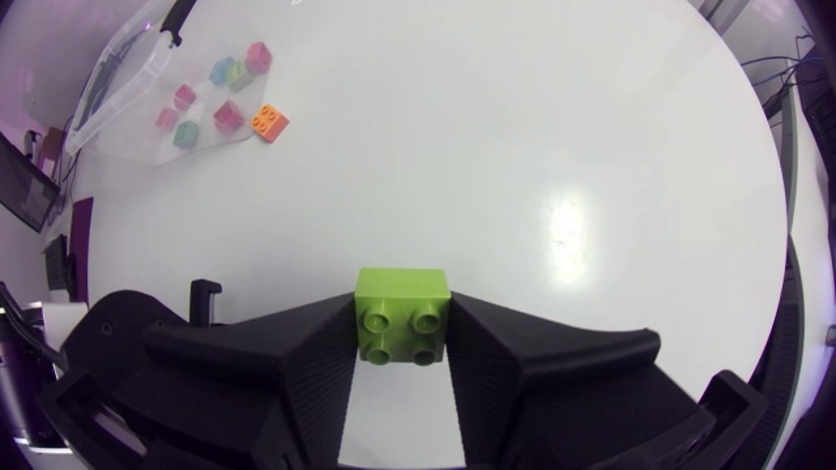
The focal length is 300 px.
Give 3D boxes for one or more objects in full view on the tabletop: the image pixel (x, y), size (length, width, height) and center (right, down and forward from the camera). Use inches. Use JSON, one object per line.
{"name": "orange toy block", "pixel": [269, 123], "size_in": [1.3, 1.3, 0.9], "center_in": [-6.4, -4.8, 11.2]}

